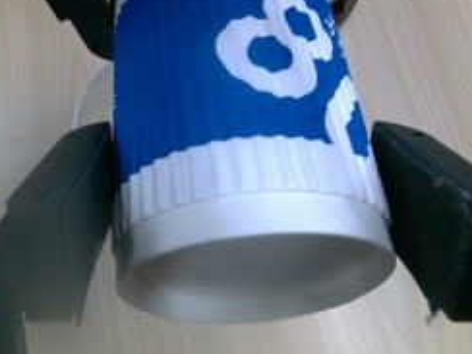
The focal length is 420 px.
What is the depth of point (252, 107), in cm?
7.0
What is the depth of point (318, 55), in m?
0.08
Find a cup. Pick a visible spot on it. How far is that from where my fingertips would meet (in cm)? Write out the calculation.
Where the fingertips would meet: at (235, 149), depth ≈ 11.2 cm
Cup: at (250, 231), depth ≈ 6.1 cm
Ahead = object depth − fingertip depth = 6.1 − 11.2 = -5.1 cm
Right of the fingertips ≈ -0.2 cm
Down from the fingertips ≈ 0.9 cm
Total distance = √(ahead² + right² + down²) = √((-5.1)² + (-0.2)² + 0.9²) = 5.2 cm
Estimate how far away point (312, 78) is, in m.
0.08
